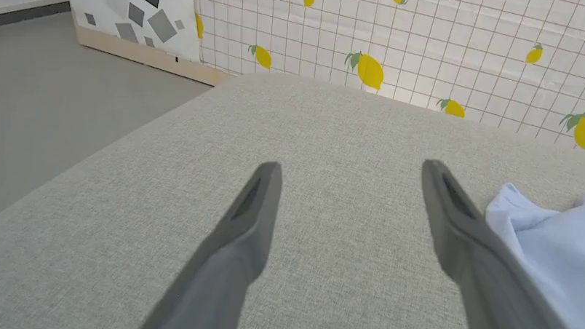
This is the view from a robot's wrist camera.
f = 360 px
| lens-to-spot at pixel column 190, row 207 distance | 11 inches |
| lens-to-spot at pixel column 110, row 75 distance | 50 inches |
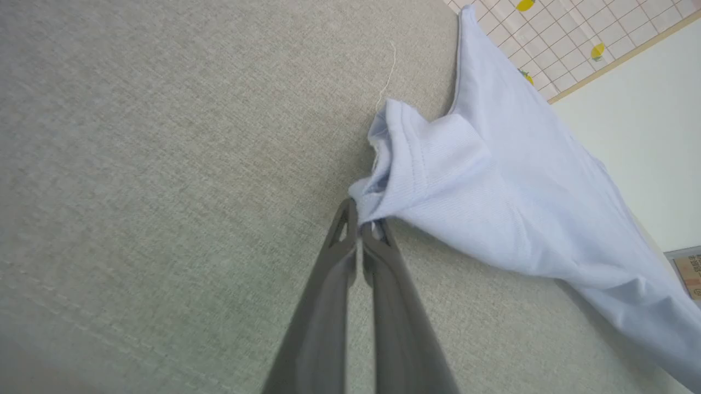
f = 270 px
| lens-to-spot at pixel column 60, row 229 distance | 4 inches |
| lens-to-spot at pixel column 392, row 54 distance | 9 inches |
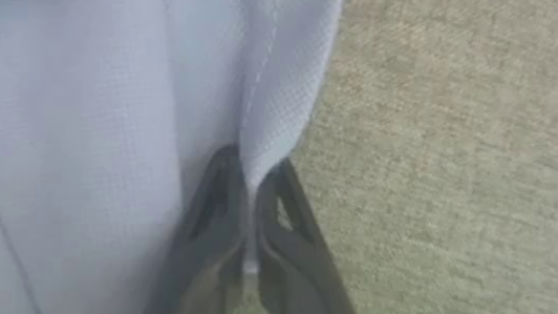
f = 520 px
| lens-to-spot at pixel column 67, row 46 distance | 4 inches |
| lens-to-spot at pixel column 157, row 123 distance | 4 inches |
